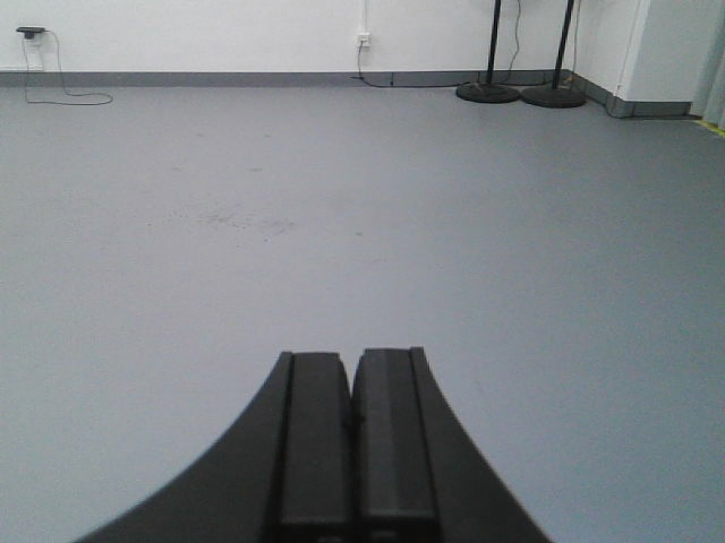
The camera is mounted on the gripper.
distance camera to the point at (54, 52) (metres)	3.5
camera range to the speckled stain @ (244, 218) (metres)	2.1
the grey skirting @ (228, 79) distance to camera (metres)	3.6
